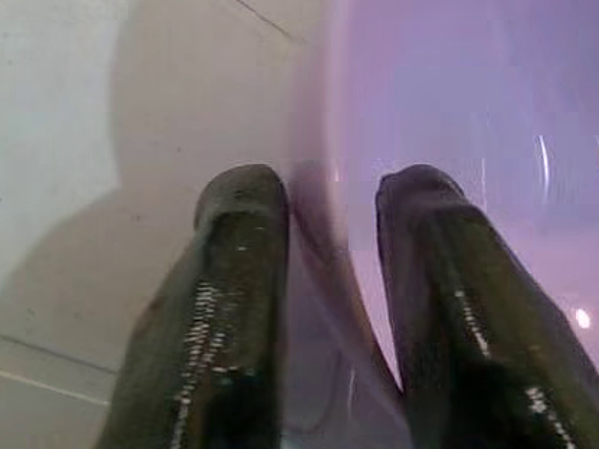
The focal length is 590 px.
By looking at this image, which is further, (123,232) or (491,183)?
(491,183)

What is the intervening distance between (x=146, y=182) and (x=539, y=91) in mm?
103

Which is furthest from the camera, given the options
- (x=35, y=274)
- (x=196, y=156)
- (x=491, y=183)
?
(x=491, y=183)

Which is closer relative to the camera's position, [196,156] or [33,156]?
[33,156]

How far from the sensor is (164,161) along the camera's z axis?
4.96 inches

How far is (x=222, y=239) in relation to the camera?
7.3 centimetres

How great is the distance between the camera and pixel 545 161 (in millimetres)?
156

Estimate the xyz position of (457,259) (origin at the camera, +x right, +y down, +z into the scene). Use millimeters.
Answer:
(18, 4, 69)

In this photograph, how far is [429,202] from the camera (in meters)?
0.079

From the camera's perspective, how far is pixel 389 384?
103 millimetres

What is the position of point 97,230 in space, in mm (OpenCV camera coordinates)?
(-39, 1, 112)

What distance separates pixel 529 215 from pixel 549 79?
0.120 ft

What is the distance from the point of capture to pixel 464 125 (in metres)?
0.146

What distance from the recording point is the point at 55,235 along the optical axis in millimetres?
107

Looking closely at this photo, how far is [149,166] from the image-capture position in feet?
0.406

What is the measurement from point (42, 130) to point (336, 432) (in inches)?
3.32

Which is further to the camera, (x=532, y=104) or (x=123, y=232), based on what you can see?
(x=532, y=104)

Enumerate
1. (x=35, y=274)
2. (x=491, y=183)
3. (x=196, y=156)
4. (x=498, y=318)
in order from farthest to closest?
(x=491, y=183) > (x=196, y=156) > (x=35, y=274) > (x=498, y=318)

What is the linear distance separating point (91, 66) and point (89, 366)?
0.063 metres

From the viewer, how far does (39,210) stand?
0.351 ft

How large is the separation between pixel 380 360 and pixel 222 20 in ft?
0.331

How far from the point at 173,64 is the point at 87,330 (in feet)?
0.218

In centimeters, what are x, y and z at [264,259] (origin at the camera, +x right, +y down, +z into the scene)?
(-0.4, 0.4, 7.2)
